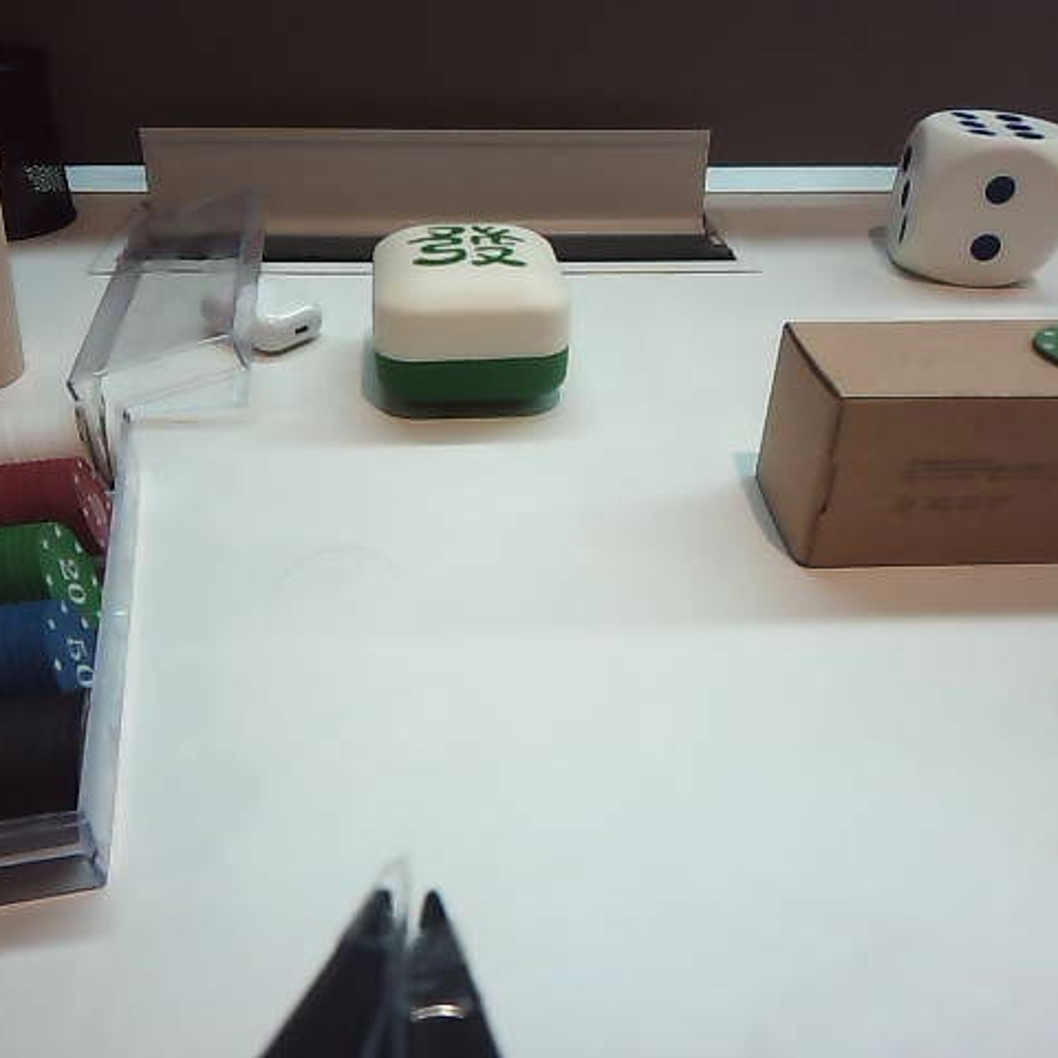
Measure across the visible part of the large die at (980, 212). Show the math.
True size ≈ 9.9 cm
Edge pixels: (969, 284), (996, 112)
Size in pixels = √((996 − 969)² + (284 − 112)²) = 174 px
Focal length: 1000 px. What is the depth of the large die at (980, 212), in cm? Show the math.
Distance from the camera = focal length × true size / size in pixels = 1000 × 9.9 / 174 = 56.9 cm
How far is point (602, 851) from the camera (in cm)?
26.0
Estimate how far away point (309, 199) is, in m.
0.673
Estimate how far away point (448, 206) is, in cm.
68.0
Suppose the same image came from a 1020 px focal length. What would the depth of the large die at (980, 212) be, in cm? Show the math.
Distance from the camera = focal length × true size / size in pixels = 1020 × 9.9 / 174 = 58.0 cm
